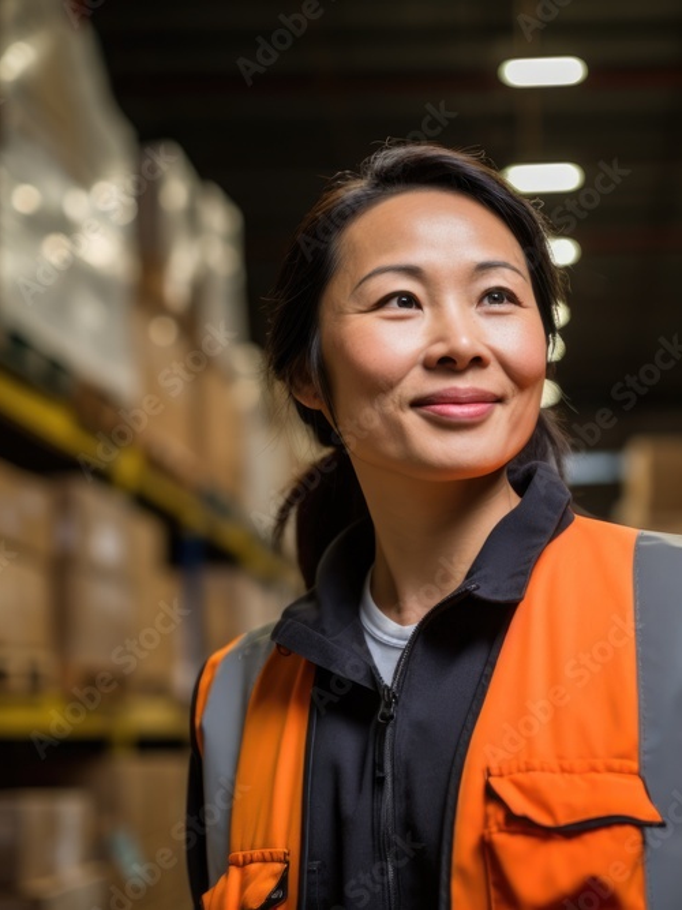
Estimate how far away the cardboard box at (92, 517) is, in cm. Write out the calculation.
Edge pixels: (93, 479), (93, 566)
Real span: about 29.9 cm
Span in pixels = 566 - 479 = 87 px
Focal length: about 1270 px
Depth = focal length * real span / span in pixels = 1270 * 29.9 / 87 = 436.5 cm
